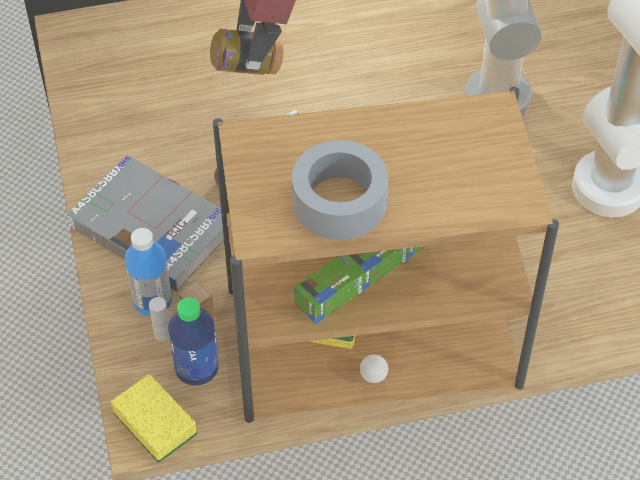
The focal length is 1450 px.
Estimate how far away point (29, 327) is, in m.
2.987
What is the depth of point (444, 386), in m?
2.032
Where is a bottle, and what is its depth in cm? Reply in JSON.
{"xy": [147, 271], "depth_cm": 203.3}
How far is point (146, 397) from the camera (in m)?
2.002
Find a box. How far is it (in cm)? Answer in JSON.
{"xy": [345, 280], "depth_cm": 187.0}
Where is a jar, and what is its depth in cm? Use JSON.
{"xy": [237, 53], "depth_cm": 213.5}
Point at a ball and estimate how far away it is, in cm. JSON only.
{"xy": [374, 368], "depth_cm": 200.6}
